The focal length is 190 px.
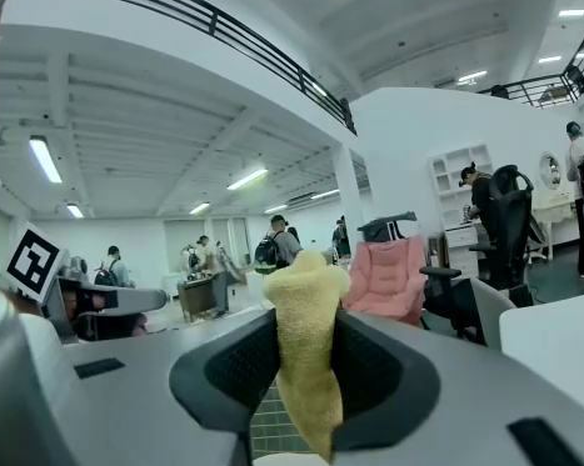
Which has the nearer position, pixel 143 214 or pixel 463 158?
pixel 463 158

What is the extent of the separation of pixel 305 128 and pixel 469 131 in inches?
108.20

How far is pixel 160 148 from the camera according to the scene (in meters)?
2.293

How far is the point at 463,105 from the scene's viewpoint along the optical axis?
6.587ft

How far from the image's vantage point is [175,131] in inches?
80.38

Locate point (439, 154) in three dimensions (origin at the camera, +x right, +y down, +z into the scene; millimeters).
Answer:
(2401, -1254, 2357)

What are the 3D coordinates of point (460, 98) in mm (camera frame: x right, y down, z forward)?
(2915, -2309, 2010)

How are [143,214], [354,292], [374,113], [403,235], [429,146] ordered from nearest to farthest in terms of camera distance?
[354,292] < [403,235] < [429,146] < [374,113] < [143,214]

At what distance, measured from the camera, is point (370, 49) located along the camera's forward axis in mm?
3754

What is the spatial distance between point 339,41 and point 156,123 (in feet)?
17.147

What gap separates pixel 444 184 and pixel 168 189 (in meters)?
5.490

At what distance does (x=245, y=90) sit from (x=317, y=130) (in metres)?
1.158

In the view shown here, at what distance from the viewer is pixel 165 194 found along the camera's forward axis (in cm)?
408.9

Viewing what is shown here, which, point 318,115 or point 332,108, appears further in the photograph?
point 332,108

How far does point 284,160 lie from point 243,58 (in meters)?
2.338

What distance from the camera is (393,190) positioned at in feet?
9.917

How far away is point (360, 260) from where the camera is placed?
1709 mm

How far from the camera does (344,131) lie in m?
2.863

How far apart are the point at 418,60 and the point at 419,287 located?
7338mm

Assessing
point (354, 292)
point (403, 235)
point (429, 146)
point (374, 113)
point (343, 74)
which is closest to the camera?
point (354, 292)

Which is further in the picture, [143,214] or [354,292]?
[143,214]

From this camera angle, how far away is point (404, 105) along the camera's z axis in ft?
8.865

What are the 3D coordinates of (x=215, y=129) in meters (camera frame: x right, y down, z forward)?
(-1.036, -1.347, 2.192)
